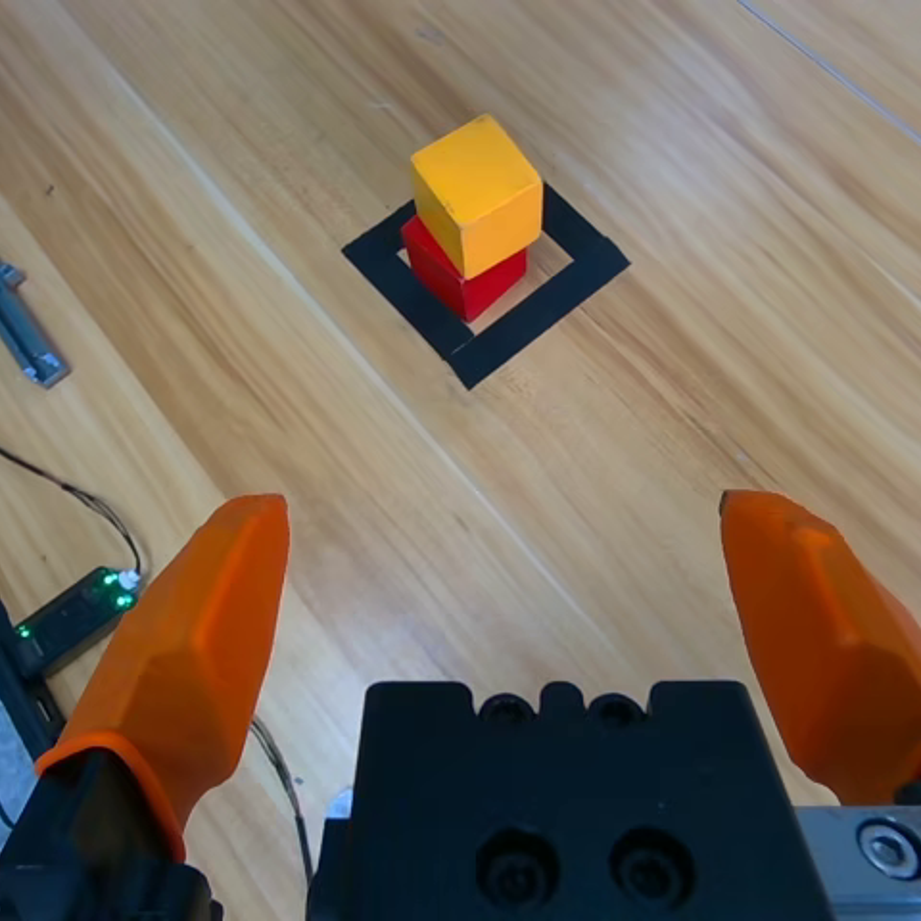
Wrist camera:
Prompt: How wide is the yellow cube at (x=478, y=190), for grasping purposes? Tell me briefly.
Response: 2.1 in

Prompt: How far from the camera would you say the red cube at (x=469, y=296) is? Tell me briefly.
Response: Its depth is about 13.5 in.

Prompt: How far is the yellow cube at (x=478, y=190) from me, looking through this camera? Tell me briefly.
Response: Roughly 11.5 in.

